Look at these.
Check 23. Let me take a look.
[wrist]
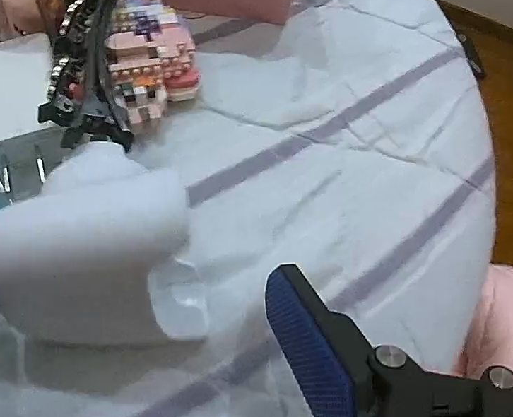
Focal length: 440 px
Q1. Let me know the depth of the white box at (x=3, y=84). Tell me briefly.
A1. Close to 13.2 cm.

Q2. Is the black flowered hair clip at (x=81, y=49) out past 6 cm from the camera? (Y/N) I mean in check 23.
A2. Y

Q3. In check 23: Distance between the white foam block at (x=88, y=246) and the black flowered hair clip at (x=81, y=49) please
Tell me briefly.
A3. The distance is about 8.5 cm.

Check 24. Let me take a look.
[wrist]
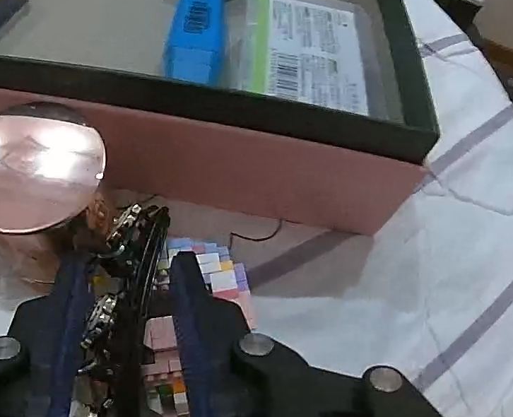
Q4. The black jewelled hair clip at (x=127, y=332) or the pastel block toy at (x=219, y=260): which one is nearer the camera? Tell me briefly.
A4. The black jewelled hair clip is closest.

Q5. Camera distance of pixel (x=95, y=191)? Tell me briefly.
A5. Maybe 10.9 cm.

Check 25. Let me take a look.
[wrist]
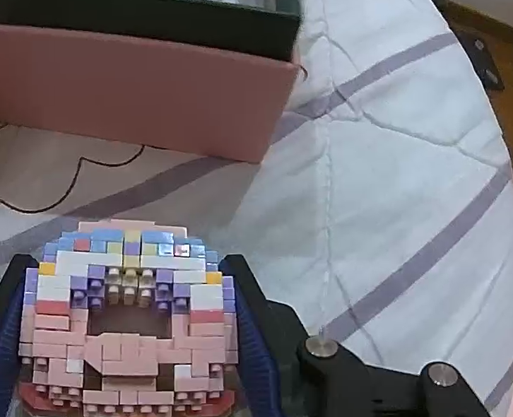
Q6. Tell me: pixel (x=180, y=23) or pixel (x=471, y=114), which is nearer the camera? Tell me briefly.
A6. Pixel (x=180, y=23) is closest.

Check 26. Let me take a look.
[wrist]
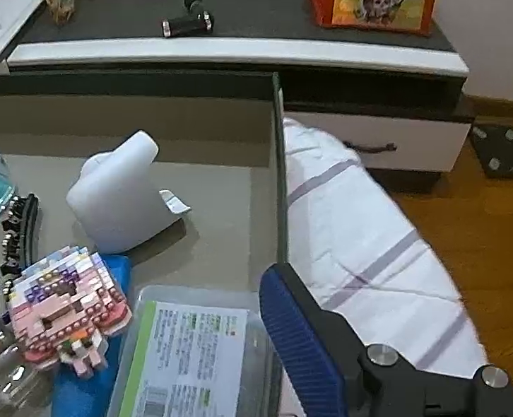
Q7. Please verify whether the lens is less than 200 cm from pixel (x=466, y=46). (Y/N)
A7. Y

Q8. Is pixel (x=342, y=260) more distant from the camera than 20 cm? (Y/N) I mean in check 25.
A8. N

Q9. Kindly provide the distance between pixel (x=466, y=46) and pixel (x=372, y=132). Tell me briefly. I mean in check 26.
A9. Roughly 62.8 cm.

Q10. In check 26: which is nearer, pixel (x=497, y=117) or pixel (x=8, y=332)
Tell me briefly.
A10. Closer: pixel (x=8, y=332)

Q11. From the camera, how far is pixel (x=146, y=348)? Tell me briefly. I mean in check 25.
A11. That's 9.1 cm.

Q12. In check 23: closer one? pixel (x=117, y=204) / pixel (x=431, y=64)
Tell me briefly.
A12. Pixel (x=117, y=204), I think.

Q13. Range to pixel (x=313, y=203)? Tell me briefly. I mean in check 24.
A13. I'd estimate 15.5 cm.

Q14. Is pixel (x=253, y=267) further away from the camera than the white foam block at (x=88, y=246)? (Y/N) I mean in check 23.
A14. Y

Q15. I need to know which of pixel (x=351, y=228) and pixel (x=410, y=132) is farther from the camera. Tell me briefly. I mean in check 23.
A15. Pixel (x=410, y=132) lies farther out.

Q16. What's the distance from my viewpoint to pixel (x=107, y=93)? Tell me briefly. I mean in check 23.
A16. About 13.0 cm from the camera.

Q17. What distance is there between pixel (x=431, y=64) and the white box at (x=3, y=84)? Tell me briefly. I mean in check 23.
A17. Roughly 21.2 cm.

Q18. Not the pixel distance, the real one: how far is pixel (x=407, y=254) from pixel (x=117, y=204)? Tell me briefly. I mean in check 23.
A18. Somewhere around 11.6 cm.

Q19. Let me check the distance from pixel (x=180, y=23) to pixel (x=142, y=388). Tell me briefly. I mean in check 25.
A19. Best guess: 8.5 cm.

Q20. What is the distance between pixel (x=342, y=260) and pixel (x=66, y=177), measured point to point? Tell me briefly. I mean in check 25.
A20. approx 9.0 cm

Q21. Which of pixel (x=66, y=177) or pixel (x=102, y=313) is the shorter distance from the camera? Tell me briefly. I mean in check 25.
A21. Pixel (x=102, y=313) sits closer.

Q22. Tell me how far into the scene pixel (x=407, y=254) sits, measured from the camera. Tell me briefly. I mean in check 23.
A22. 15.9 cm or so.

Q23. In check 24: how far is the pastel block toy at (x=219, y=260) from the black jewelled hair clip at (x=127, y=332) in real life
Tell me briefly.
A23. About 3.7 cm, straight-line.

